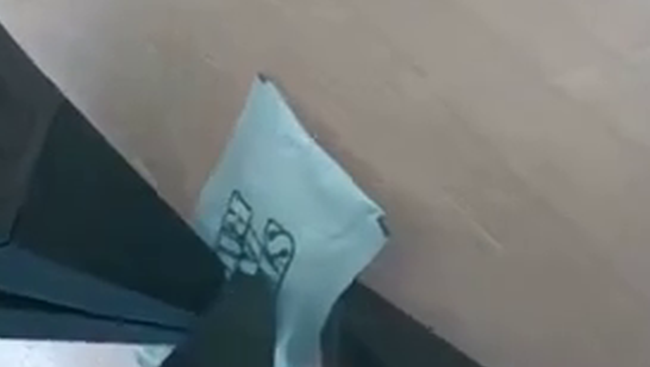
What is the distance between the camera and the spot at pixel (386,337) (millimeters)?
86 mm
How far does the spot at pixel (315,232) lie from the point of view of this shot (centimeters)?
10.8 cm
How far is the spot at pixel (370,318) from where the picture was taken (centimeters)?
9.2 cm
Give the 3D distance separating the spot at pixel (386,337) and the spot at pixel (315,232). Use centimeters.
2.6 cm
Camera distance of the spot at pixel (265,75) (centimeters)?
11.0 cm
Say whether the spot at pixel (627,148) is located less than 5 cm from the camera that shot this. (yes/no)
no
